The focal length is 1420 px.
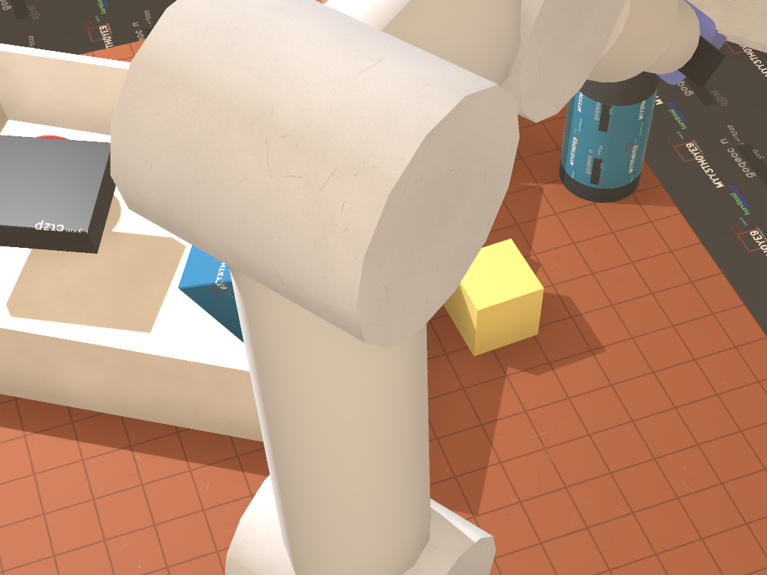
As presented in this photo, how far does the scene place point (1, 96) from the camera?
1.106m

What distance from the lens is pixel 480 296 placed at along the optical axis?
0.945 meters

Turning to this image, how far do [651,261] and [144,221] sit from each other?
14.68 inches

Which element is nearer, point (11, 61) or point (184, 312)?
point (184, 312)

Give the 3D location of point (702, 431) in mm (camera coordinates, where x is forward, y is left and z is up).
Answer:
(933, -210, -95)

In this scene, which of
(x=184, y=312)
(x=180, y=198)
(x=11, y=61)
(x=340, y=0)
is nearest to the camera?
(x=180, y=198)

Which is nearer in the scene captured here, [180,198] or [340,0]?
[180,198]

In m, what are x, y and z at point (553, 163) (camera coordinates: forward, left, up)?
(1.097, -0.132, 0.096)

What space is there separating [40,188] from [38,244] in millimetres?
38

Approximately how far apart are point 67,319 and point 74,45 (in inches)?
66.85

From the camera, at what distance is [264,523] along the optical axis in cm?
65.9

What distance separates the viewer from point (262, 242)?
0.425 meters

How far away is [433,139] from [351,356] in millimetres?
109

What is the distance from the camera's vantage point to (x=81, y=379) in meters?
0.919

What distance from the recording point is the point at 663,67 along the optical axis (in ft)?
2.273

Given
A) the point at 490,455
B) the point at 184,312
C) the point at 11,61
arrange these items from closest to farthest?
the point at 490,455
the point at 184,312
the point at 11,61

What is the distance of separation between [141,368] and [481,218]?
47.1 cm

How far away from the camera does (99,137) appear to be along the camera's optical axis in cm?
111.1

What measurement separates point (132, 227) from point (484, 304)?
281 millimetres

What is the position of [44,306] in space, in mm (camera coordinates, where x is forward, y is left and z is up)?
(999, 238, -13)

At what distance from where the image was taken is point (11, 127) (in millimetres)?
1118

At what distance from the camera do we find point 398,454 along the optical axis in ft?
1.820

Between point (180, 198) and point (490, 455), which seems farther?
point (490, 455)
